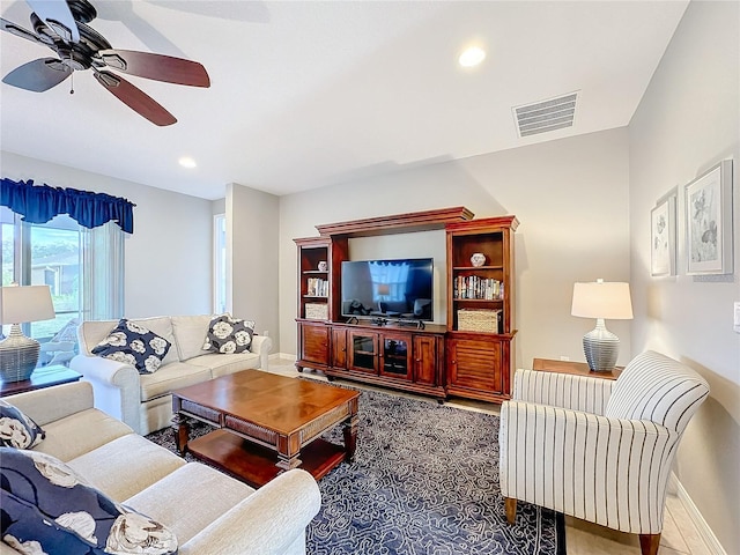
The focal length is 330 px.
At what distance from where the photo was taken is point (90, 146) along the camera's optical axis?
3379 millimetres

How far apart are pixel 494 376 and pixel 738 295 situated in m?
2.07

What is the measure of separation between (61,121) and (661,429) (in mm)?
4612

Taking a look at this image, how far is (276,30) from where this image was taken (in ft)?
6.09

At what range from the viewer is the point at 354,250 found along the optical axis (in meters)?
4.52

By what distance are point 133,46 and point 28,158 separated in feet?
9.16

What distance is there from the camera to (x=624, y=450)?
54.4 inches

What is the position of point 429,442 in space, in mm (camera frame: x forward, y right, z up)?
(2525, 456, -1261)

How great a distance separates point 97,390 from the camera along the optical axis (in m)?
2.56

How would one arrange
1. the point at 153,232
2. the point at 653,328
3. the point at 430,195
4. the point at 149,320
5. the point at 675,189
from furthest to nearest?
the point at 153,232, the point at 430,195, the point at 149,320, the point at 653,328, the point at 675,189

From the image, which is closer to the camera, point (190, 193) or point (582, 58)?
point (582, 58)

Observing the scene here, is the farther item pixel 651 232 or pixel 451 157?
pixel 451 157

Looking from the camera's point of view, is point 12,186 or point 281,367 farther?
point 281,367

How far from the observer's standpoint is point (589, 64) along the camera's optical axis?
2.16m

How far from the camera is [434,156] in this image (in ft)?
12.2

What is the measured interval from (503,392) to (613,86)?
2642mm

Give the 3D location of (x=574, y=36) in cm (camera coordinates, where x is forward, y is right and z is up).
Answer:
(192, 119, 140)

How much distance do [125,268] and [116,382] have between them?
267cm

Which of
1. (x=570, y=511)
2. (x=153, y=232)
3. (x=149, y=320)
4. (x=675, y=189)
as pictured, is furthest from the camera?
(x=153, y=232)

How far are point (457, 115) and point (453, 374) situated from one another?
243cm

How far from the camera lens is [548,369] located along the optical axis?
2.53 metres

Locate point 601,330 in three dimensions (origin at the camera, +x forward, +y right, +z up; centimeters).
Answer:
(256, 180, -41)

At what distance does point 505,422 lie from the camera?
159cm
